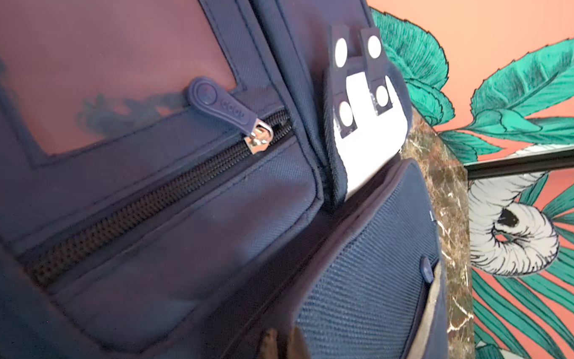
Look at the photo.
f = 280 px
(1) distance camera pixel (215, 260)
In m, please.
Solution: around 0.11 m
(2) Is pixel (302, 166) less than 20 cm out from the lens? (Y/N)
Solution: Y
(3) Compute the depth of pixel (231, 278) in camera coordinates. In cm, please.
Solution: around 11 cm
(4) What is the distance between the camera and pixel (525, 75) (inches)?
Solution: around 18 in
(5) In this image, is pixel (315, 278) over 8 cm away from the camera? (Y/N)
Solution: Y
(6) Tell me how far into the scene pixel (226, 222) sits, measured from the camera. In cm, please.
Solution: around 12 cm
